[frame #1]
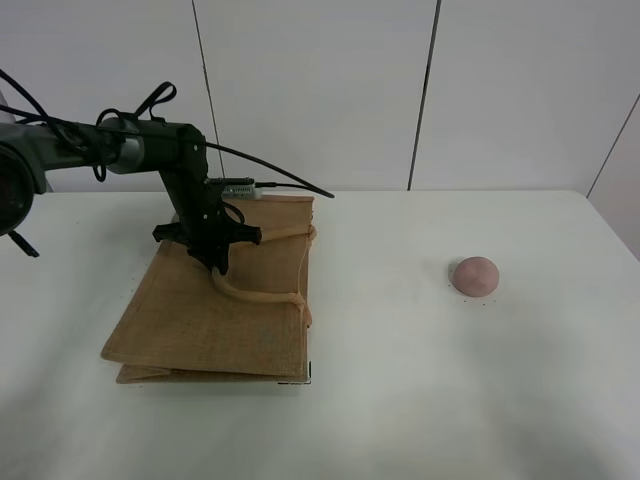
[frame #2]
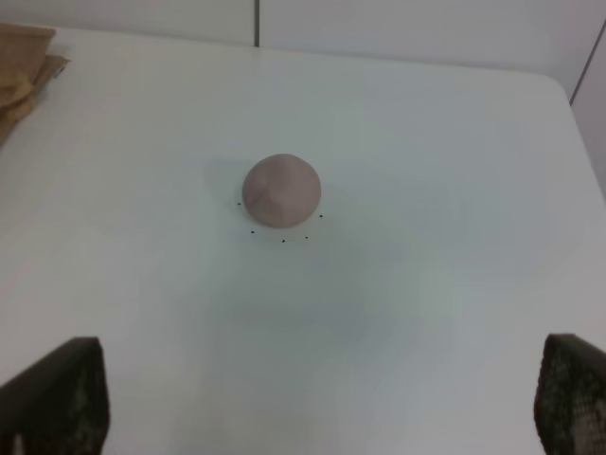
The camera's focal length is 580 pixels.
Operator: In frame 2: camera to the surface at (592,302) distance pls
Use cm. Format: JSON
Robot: {"estimate_cm": 47.2}
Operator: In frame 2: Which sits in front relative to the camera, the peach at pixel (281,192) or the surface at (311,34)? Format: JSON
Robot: {"estimate": "peach at pixel (281,192)"}
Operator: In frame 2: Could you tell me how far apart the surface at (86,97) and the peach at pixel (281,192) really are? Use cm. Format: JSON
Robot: {"estimate_cm": 27.3}
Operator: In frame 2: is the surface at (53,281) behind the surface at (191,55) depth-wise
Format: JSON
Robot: {"estimate": false}
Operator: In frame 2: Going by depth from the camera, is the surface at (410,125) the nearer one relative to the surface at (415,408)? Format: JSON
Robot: {"estimate": false}
